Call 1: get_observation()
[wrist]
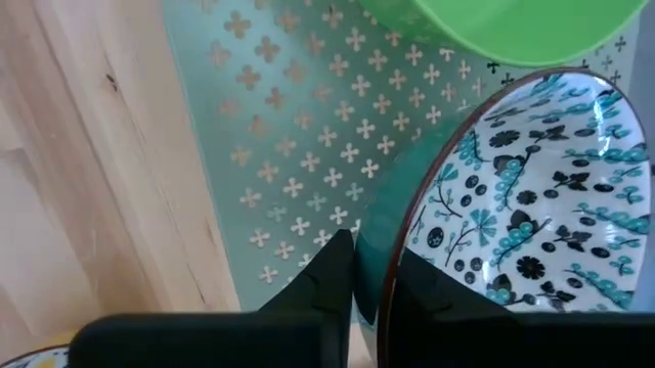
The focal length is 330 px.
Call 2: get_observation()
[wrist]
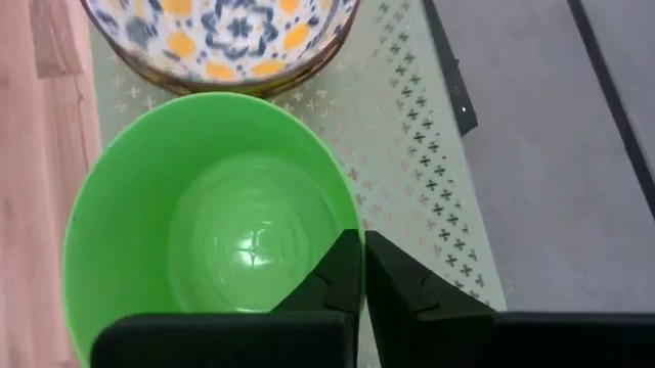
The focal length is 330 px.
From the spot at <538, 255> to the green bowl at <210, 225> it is 137 centimeters.
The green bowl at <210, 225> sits 15 centimeters from the camera.
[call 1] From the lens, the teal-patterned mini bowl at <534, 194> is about 15 centimeters away.
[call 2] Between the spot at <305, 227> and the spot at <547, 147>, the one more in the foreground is the spot at <305, 227>.
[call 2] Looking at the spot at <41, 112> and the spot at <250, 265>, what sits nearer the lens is the spot at <250, 265>.
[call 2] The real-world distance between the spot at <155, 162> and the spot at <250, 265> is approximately 6 centimeters.
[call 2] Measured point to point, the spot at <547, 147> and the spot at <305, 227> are 147 centimeters apart.
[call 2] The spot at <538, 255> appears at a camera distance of 122 centimeters.
